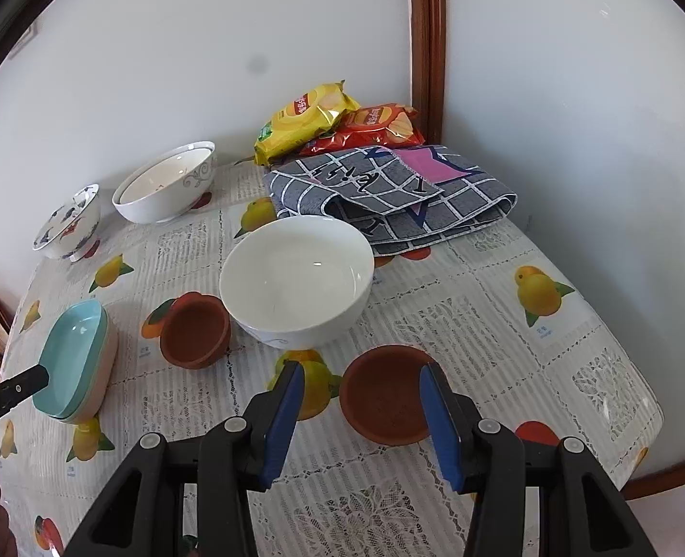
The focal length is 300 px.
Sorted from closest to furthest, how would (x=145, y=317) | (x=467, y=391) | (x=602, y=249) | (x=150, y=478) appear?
(x=150, y=478)
(x=467, y=391)
(x=145, y=317)
(x=602, y=249)

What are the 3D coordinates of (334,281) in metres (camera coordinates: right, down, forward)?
(-0.007, 0.002, 0.254)

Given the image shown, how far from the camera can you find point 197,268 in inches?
12.73

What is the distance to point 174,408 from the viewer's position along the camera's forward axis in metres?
0.209

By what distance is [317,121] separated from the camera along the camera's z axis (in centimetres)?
40.4

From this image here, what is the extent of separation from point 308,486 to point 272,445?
133mm

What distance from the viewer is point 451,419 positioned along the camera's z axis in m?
0.076

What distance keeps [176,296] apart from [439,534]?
332mm

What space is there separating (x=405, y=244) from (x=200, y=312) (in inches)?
8.38

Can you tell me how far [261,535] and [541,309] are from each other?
0.306 metres

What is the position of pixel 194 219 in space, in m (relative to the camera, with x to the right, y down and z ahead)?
(-0.212, -0.086, 0.382)

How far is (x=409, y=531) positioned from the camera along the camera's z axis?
137 mm

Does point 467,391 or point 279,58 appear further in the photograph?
point 279,58

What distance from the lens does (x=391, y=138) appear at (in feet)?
1.341

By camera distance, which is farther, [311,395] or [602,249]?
[602,249]

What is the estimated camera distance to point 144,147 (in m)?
0.448

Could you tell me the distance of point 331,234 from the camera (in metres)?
0.258

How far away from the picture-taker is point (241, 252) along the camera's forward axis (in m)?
0.247

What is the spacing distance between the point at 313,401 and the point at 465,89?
1.922 ft

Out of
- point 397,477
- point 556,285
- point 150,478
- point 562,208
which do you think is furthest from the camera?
point 562,208

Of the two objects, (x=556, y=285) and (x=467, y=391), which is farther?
(x=556, y=285)

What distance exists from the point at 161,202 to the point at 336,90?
0.308 m

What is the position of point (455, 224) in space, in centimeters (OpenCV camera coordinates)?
(12.0, -5.9, 29.7)
